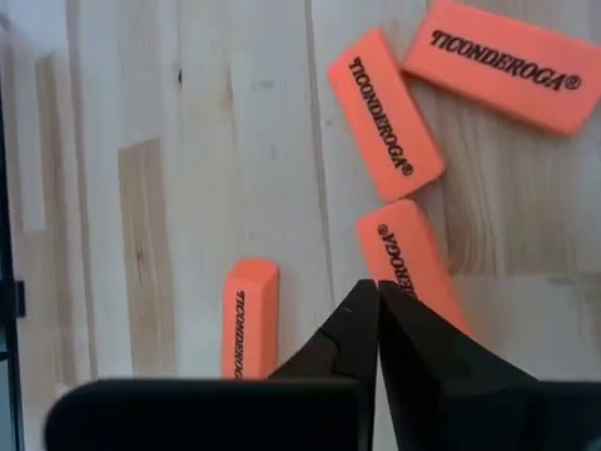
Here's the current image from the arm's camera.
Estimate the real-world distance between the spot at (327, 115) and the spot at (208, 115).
0.064 m

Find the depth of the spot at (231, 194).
0.181 m

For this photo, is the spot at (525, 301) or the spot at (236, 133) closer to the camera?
the spot at (525, 301)

